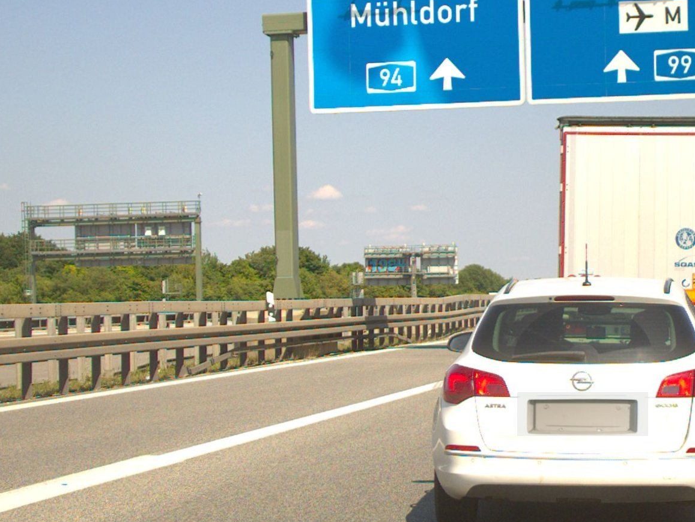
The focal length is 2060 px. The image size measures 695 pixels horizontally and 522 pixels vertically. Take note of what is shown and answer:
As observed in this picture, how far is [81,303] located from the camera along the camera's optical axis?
27958 millimetres

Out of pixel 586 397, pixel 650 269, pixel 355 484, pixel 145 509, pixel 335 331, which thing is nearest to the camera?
pixel 586 397

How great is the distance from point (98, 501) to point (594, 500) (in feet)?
14.0

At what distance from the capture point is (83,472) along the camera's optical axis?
1553 centimetres

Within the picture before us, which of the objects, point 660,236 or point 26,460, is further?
point 660,236

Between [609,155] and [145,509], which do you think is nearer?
[145,509]

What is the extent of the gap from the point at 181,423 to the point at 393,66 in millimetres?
23492

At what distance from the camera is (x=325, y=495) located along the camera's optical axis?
1409cm

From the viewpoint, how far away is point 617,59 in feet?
140

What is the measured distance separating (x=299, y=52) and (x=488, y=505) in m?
34.1

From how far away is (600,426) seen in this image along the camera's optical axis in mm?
10550

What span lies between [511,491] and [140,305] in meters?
20.3

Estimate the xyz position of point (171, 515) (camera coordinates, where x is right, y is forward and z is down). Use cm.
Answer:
(-109, 1277, 157)

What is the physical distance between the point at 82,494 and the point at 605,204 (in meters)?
19.4

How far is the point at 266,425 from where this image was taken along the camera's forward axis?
20.7m

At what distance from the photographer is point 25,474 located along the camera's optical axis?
15424 millimetres

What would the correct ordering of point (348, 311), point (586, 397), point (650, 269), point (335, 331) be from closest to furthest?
point (586, 397)
point (650, 269)
point (335, 331)
point (348, 311)

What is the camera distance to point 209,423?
68.9 feet

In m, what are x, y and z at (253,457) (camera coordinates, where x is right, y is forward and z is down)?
(-0.78, 17.03, 1.61)

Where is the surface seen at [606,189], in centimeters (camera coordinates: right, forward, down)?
(407, 3225, -111)

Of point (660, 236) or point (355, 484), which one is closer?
point (355, 484)

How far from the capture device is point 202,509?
1305 centimetres

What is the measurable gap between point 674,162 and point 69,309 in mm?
10156
